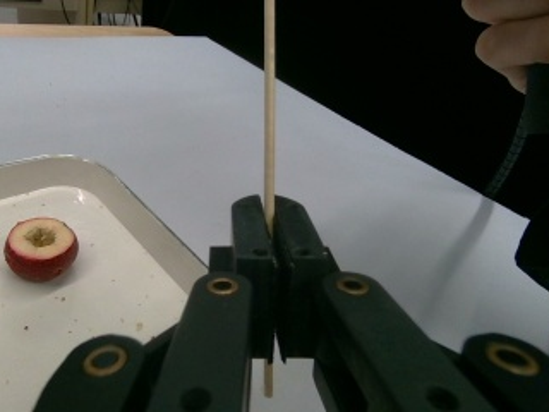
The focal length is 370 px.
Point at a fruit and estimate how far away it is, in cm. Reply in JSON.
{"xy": [42, 244], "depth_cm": 16.9}
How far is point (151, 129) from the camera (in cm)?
30.5
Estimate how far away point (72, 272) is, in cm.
17.5
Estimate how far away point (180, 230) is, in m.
0.222
